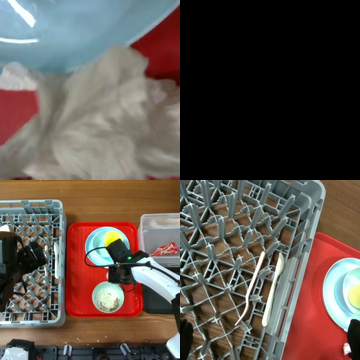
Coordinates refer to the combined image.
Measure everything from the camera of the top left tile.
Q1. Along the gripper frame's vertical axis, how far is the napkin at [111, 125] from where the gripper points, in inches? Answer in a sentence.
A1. According to the wrist camera, the napkin at [111, 125] sits relative to the claw's center line at 1.3 inches up.

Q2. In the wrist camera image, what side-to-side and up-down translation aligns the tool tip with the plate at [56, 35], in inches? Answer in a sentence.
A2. In the plane perpendicular to the gripper's axis, the tool must move to align with the plate at [56, 35] by 0.9 inches left and 2.4 inches up.

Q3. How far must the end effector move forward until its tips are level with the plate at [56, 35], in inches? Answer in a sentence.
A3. The approach depth from the fingertips to the plate at [56, 35] is about 0.7 inches.

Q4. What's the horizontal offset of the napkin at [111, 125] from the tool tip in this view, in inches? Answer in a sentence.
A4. The side-to-side move that centers the gripper on the napkin at [111, 125] is 0.2 inches right.

